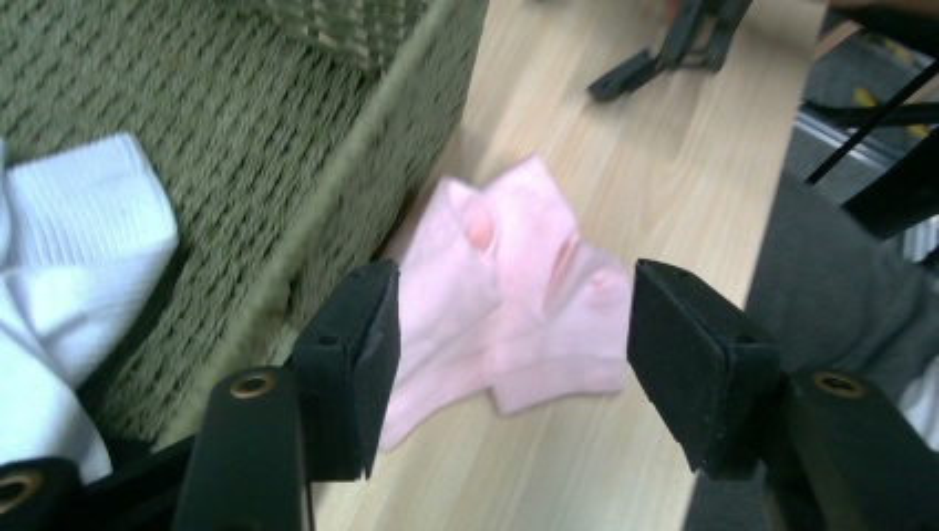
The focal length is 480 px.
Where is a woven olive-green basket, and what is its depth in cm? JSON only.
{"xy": [291, 138], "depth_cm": 24.7}
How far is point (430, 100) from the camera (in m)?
0.179
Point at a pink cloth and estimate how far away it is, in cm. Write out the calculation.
Location: (517, 295)
Edge pixels: (460, 181), (517, 409)
Size in the image = √((517 − 460)² + (409 − 181)²) = 235 px
Real size ≈ 12.0 cm
Depth = focal length × real size / size in the image = 480 × 12.0 / 235 = 24.5 cm
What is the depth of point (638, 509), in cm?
23.3
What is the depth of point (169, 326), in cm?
21.0
